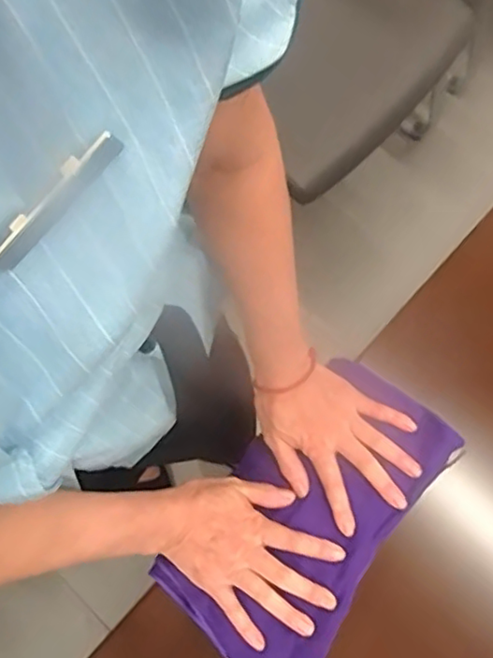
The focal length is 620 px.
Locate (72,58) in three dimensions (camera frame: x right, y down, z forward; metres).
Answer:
(-0.061, -0.095, 0.225)

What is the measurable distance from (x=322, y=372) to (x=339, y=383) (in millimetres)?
20

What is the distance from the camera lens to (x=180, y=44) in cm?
23.3

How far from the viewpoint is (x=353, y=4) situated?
1.166 m

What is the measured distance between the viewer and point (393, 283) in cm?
153.0

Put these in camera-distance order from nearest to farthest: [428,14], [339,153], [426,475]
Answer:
[426,475], [428,14], [339,153]

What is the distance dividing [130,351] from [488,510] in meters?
2.323

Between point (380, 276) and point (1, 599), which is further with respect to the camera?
point (380, 276)

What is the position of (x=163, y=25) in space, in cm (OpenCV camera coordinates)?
(-3.0, -10.8, 22.8)

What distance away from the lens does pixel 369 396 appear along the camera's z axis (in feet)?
2.008

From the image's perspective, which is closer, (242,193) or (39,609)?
(242,193)

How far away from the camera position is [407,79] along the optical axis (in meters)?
1.167

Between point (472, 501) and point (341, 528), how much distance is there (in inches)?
80.90

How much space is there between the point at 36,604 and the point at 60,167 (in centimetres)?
129.4

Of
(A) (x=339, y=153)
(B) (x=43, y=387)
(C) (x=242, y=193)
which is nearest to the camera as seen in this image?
(B) (x=43, y=387)

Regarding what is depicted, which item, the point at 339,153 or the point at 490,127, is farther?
the point at 490,127

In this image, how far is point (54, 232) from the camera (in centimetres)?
26.4

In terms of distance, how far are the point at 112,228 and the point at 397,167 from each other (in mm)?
1371

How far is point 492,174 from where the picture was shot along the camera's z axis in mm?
1472

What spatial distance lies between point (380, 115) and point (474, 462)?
1751 millimetres

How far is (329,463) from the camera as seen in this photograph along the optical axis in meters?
0.582

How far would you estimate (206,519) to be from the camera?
1.835ft

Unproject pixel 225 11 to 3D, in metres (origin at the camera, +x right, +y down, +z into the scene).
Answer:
(-0.007, -0.112, 0.224)
